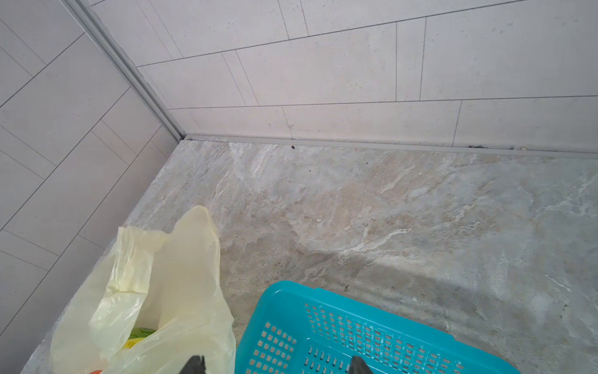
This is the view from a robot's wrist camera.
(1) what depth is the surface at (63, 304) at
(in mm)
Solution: 605 mm.
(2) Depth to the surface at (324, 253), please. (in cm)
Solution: 43.6 cm.
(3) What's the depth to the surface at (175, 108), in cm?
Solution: 68.4 cm.
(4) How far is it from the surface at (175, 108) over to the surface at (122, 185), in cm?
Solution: 26.4 cm.
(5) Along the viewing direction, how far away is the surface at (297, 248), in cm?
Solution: 45.7 cm.
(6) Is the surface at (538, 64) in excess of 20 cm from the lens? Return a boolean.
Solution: True
